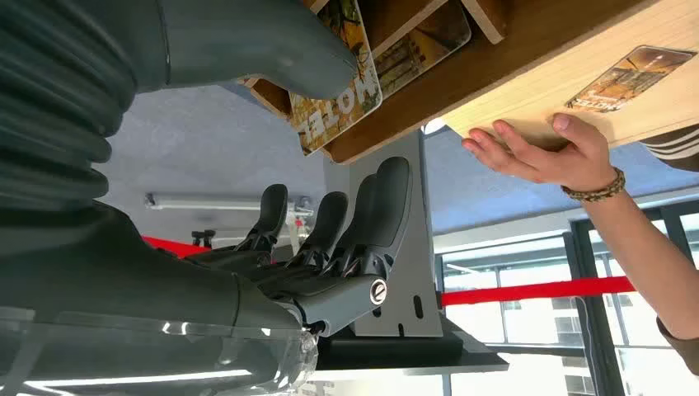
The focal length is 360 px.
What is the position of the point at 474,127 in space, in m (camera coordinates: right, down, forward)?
(0.127, -0.076, 0.356)

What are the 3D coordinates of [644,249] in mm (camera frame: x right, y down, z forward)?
(329, 52, 390)

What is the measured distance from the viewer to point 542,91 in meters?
0.299

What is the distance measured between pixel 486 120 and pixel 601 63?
0.099 m

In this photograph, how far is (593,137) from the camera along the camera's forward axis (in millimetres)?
332

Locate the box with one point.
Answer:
(462,82)

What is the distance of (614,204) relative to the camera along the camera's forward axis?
0.379 metres

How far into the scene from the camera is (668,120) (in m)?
0.322

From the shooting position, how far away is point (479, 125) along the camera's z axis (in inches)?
13.83

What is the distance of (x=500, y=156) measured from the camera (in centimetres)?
35.5

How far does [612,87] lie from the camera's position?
11.34 inches

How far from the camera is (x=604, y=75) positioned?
0.910ft
